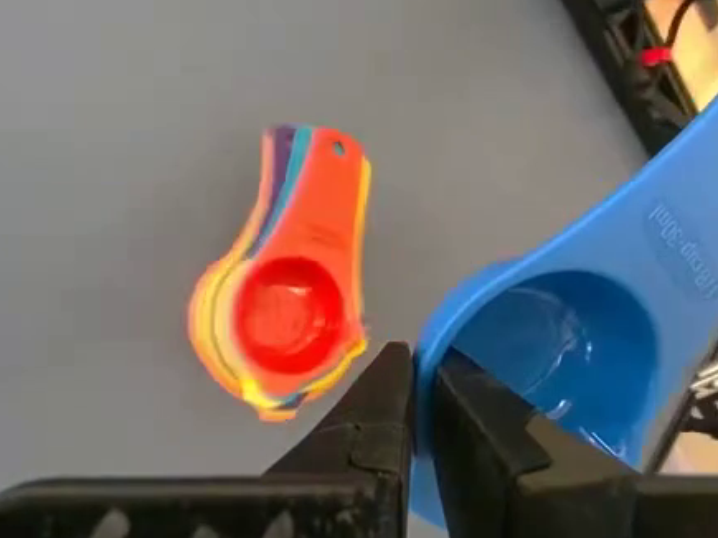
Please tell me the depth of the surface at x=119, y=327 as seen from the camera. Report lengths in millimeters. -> 290
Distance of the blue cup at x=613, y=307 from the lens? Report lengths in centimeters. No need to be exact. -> 11
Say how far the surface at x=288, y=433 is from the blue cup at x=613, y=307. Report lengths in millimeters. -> 259
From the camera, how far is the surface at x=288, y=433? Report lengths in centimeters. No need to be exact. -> 33
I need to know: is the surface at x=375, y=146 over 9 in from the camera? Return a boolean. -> True
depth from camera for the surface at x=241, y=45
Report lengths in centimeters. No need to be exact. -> 32
